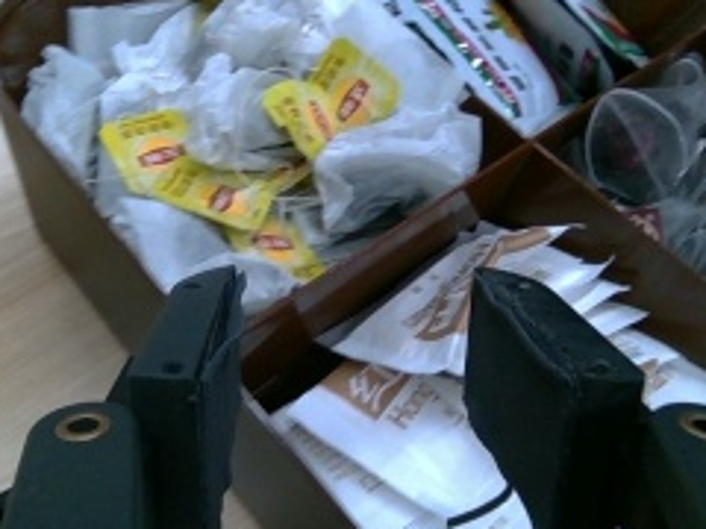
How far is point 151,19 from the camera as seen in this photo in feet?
0.700

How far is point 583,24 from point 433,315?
0.136 metres

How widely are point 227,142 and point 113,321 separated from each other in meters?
0.063

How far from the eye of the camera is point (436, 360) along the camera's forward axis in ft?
0.551

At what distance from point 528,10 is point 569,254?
0.108 meters

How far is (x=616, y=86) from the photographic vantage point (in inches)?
9.02

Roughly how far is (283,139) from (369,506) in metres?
0.107

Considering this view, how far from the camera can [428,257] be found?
0.204 m

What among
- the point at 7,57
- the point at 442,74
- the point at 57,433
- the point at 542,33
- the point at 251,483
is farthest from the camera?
the point at 542,33

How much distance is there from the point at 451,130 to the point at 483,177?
0.017 metres

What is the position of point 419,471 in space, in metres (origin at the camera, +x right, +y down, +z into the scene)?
(0.016, 0.052, 0.160)

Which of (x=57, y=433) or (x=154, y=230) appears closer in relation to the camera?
(x=57, y=433)

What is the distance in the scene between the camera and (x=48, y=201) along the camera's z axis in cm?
17.2

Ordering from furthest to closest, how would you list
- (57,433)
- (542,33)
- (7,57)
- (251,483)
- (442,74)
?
1. (542,33)
2. (442,74)
3. (7,57)
4. (251,483)
5. (57,433)

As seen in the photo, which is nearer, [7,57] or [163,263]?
[163,263]

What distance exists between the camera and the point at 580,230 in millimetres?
204

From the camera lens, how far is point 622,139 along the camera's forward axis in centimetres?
21.7

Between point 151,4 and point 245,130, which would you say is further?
point 151,4

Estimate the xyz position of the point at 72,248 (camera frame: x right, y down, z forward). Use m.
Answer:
(-0.081, -0.005, 0.179)

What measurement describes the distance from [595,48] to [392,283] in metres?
0.122

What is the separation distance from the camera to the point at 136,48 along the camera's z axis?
211 mm

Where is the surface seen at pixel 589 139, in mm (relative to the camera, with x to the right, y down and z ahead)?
(79, -42, 224)

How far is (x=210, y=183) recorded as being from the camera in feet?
0.610
